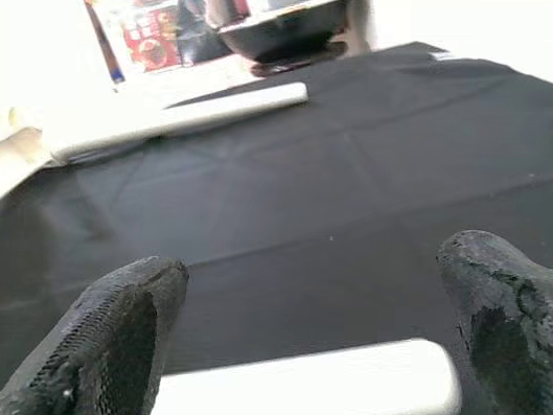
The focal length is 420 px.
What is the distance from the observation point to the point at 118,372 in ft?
0.219

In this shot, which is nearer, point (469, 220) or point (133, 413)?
point (133, 413)

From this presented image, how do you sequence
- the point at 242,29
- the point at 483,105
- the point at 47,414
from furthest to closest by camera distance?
the point at 242,29
the point at 483,105
the point at 47,414

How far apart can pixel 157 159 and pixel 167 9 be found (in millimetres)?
983

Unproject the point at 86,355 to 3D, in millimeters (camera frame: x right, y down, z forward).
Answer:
(-28, 22, 61)

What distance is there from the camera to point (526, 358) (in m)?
0.067

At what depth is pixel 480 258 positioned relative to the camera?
8.3cm

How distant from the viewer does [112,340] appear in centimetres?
6.5

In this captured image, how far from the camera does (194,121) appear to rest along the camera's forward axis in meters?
0.574

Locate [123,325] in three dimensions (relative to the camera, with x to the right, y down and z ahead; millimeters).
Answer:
(-25, 19, 69)

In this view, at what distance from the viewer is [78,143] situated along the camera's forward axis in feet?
1.911

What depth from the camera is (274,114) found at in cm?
53.9

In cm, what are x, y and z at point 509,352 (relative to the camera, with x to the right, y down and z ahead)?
(4.0, 2.5, 7.1)

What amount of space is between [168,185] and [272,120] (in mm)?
165

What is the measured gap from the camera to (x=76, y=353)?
0.061 meters

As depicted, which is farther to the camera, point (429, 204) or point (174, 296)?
point (429, 204)

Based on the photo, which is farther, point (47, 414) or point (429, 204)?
point (429, 204)

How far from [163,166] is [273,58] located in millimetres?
653

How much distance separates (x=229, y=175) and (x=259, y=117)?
0.169 meters

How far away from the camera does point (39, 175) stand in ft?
1.802

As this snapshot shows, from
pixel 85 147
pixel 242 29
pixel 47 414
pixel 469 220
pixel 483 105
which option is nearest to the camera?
pixel 47 414

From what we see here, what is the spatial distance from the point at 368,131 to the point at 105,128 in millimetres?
370

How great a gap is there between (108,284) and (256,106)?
50.6 cm
